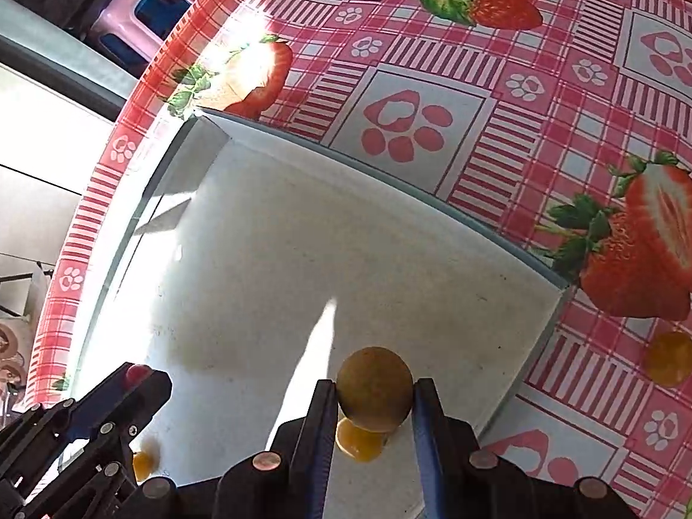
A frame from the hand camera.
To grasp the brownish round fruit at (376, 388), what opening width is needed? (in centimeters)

~2.4 cm

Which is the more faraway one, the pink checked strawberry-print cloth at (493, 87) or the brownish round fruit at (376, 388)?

the pink checked strawberry-print cloth

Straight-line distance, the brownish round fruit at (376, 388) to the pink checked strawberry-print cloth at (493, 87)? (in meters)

~0.157 m

